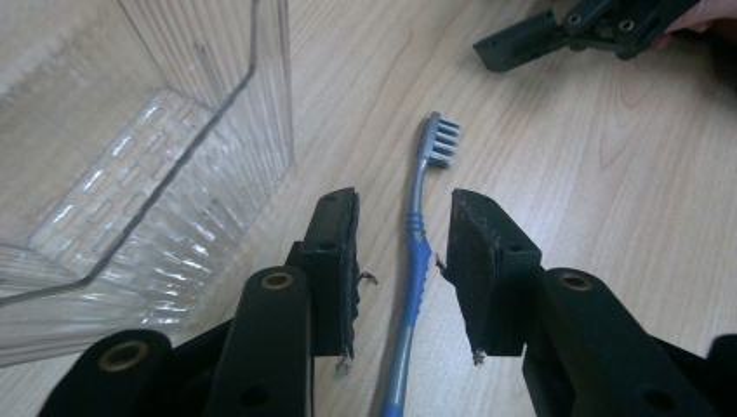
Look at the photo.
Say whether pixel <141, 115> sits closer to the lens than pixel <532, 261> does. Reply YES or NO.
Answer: NO
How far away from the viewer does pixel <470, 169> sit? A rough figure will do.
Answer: About 194 mm.
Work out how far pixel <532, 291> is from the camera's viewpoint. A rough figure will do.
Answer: That's 75 mm.
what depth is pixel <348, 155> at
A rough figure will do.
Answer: Approximately 189 mm.
